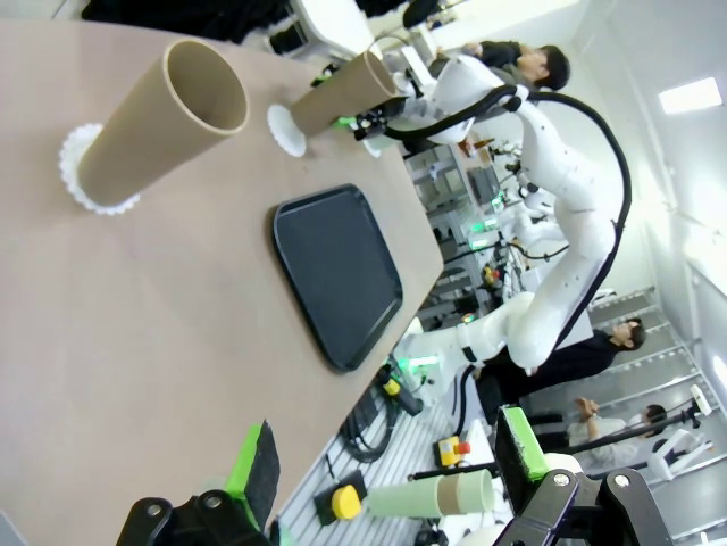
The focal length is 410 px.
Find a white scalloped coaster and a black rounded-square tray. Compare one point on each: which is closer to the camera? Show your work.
White scalloped coaster: pixel (70, 171), depth ≈ 31.7 cm
Black rounded-square tray: pixel (339, 274), depth ≈ 63.9 cm
Compare the depths: 31.7 < 63.9
Answer: white scalloped coaster
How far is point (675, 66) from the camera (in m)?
2.42
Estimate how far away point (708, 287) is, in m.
2.73
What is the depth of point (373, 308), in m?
0.69
